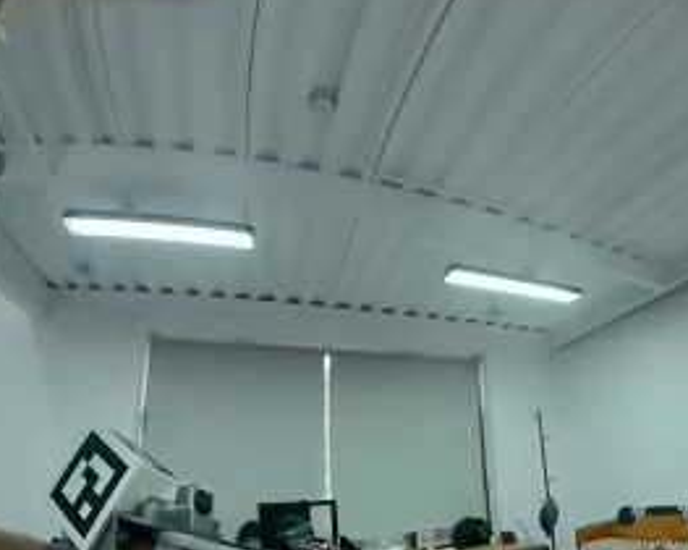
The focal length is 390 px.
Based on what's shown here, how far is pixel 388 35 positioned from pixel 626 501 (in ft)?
14.177

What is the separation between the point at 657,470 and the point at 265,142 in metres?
4.122

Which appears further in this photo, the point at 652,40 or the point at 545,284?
the point at 545,284

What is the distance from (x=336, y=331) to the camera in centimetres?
439.2

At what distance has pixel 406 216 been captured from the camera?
110.52 inches

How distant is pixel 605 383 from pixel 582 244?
1.859m

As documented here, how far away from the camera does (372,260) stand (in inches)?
138.76

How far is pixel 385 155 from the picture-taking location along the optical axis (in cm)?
244.4

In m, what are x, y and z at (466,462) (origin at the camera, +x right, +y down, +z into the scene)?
(1.271, 2.107, 4.017)

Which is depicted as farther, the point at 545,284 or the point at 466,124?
the point at 545,284

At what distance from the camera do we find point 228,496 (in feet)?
11.994

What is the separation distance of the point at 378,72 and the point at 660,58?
4.405ft

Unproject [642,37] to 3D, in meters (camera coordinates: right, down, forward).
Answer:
(1.181, -1.199, 1.415)

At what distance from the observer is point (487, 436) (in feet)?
13.333

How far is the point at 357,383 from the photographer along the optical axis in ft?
14.112

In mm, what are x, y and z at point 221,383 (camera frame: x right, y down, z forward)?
(-1265, 1015, 4139)

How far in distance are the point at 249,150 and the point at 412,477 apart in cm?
339.0

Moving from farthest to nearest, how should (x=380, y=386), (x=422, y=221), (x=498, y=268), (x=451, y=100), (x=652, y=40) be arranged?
(x=380, y=386) > (x=498, y=268) > (x=422, y=221) > (x=451, y=100) > (x=652, y=40)

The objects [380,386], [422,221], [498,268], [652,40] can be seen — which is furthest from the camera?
[380,386]

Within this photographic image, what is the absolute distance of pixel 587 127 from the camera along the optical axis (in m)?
1.929

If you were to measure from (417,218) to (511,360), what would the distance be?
8.724 ft

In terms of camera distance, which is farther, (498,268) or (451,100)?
(498,268)

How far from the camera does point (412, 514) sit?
3.735m
